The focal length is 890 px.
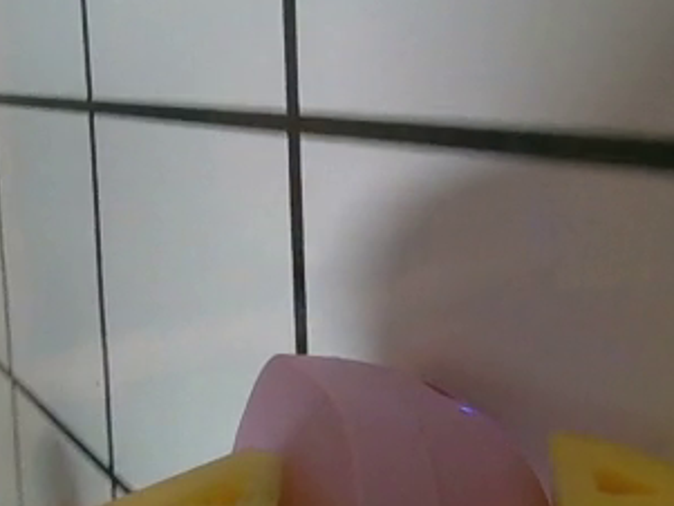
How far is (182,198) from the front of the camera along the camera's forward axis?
189 mm

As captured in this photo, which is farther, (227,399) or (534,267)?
(227,399)

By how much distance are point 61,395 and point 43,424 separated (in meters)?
0.027

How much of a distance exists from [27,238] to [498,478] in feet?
0.763

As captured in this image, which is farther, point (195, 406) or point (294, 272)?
point (195, 406)

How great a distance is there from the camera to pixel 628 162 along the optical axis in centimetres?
9.3

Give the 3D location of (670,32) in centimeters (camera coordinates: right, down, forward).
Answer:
(3.4, -2.2, 8.6)

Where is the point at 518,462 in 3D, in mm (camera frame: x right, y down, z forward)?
(20, 22, 97)

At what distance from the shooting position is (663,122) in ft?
0.290

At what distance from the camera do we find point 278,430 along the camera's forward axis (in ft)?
0.343

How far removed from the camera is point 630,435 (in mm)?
99

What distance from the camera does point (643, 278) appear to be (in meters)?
0.094

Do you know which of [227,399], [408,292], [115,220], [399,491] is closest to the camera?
[399,491]

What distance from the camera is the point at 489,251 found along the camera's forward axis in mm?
113

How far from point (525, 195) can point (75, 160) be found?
0.168m

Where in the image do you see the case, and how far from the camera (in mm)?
(392, 482), 87 mm

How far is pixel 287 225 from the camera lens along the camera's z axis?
6.08 inches
